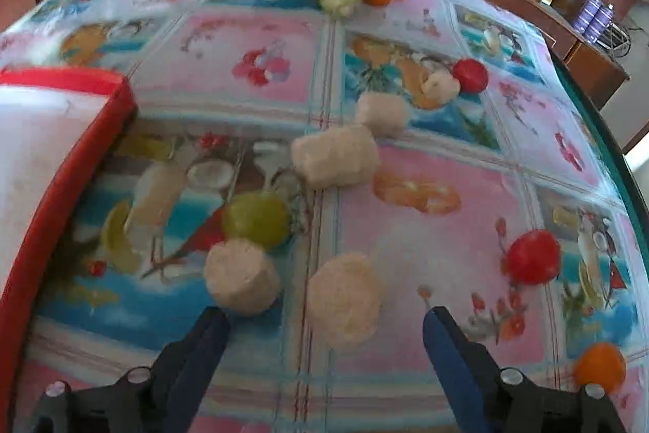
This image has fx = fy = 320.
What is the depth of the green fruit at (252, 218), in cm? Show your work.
True size ≈ 2.8 cm
Endpoints: (222, 214), (291, 223)
Size in pixels = √((291 − 222)² + (223 − 214)²) = 70 px
Distance from the camera = focal length × true size / size in pixels = 320 × 2.8 / 70 = 12.8 cm
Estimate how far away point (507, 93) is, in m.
0.253
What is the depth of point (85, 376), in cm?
9.4
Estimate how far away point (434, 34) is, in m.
0.283
